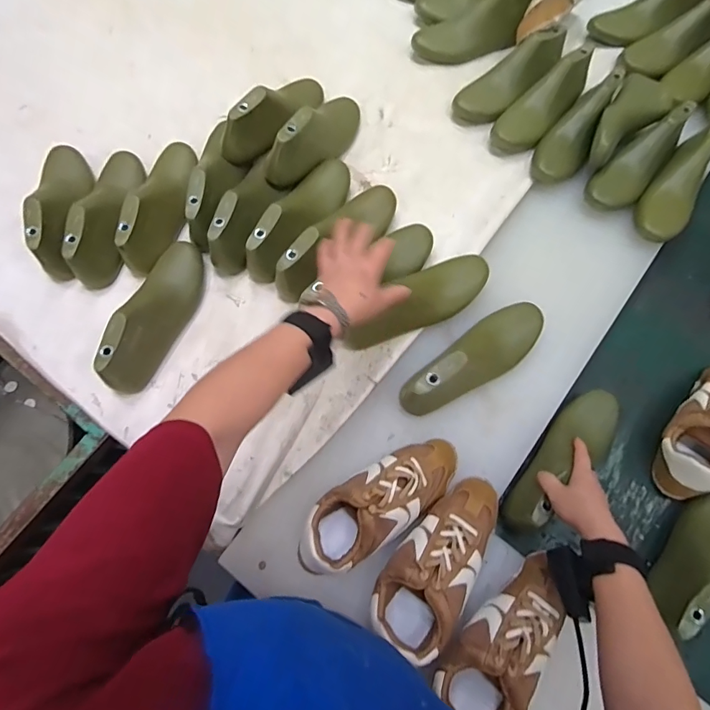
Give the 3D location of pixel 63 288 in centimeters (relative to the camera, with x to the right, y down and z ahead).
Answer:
(-45.8, -10.4, 67.5)

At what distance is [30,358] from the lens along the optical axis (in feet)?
2.117

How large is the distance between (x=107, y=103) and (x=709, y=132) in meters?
1.041

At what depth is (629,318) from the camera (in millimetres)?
715

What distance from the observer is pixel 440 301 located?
24.36 inches

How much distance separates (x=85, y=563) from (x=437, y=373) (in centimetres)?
41.4

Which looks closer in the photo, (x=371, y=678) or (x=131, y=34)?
(x=371, y=678)

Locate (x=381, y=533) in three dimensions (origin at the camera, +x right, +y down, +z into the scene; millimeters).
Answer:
(32, 216, 519)

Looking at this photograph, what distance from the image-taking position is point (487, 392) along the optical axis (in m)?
0.617

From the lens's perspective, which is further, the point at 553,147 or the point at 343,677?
the point at 553,147

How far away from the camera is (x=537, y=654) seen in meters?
0.473

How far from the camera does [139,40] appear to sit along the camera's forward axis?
0.851 meters

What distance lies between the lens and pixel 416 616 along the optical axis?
51.0cm

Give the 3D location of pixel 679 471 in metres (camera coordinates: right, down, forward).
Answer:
(0.440, 0.158, 0.582)

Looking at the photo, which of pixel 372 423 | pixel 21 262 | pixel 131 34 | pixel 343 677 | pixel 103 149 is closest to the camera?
pixel 343 677

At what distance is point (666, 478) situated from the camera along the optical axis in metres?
0.621

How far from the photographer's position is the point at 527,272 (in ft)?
2.199

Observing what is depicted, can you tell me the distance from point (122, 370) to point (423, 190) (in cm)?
55.1

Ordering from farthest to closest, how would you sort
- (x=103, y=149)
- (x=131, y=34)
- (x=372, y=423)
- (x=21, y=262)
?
1. (x=131, y=34)
2. (x=103, y=149)
3. (x=21, y=262)
4. (x=372, y=423)

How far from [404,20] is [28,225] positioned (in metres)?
0.811

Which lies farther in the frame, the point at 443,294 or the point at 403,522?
the point at 443,294

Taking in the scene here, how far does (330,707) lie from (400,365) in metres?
0.450

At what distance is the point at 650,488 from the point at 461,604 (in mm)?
349
